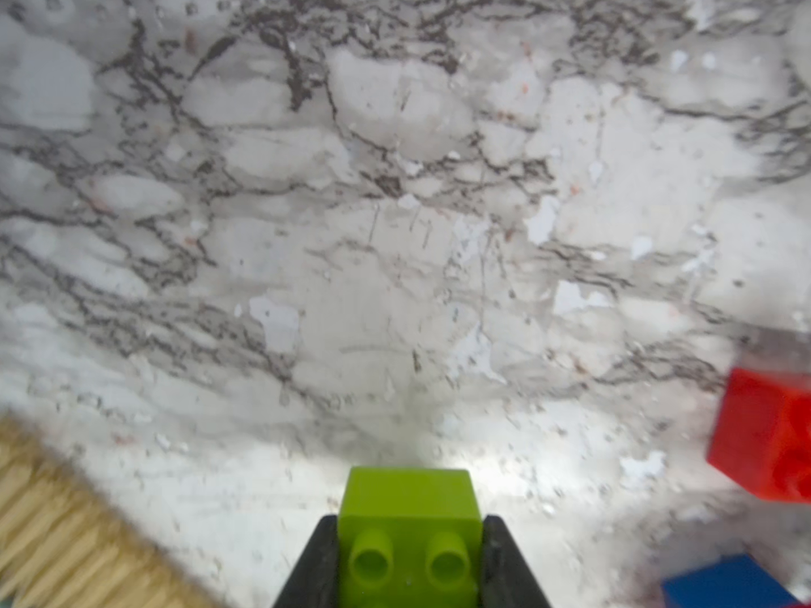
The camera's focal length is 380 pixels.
* **the blue brick located at x=724, y=592 forward offset from fingertips along the gripper's pointing direction:** 0.9 centimetres
* **the blue brick located at x=724, y=592 horizontal side vs hand:** Right
* **the lime lego brick located at x=411, y=559 distance from lens:** 7.8 centimetres
* **hand-cam up/down offset from the tool axis to the blue brick located at x=724, y=592:** 4.2 centimetres down
